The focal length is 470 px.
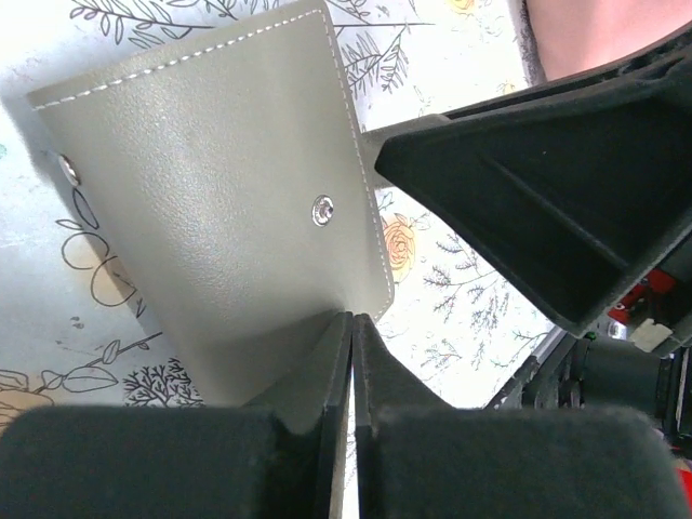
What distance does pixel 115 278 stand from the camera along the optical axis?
114 mm

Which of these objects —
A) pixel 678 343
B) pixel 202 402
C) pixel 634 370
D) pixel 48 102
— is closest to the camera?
pixel 48 102

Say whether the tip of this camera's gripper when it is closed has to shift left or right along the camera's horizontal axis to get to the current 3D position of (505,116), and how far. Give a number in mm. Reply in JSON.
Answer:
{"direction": "right", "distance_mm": 40}

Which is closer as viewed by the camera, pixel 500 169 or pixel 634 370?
pixel 500 169

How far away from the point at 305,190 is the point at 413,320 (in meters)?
0.104

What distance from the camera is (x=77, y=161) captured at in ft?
0.297

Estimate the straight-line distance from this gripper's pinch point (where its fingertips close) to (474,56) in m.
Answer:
0.164

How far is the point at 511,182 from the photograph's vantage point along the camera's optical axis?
0.127 m

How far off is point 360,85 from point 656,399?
11.81 inches

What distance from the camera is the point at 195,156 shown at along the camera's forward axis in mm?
103

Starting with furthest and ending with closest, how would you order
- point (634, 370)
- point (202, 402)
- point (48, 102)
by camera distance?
point (634, 370) > point (202, 402) > point (48, 102)

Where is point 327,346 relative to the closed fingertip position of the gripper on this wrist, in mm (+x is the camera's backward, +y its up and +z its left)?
(37, -1, 7)

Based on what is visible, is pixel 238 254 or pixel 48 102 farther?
pixel 238 254

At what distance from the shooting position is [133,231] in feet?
0.325

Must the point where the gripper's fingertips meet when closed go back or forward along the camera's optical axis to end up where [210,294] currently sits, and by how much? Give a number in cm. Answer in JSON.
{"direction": "back", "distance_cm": 3.7}

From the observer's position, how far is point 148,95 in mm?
94

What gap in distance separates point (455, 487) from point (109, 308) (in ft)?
0.345

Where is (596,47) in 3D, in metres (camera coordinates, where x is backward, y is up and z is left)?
(-0.250, 0.117, -0.138)

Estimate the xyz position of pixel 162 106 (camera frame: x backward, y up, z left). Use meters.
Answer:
(-0.097, 0.031, 0.038)

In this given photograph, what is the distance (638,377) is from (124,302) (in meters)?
0.346

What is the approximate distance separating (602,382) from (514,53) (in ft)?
0.797

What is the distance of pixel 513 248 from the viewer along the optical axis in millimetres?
134

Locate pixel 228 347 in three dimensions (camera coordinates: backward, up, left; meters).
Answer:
(-0.118, -0.022, 0.030)

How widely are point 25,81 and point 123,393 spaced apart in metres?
0.074

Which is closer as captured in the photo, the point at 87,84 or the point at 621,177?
the point at 87,84

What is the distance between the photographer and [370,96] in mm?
179

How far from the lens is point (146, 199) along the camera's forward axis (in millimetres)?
98
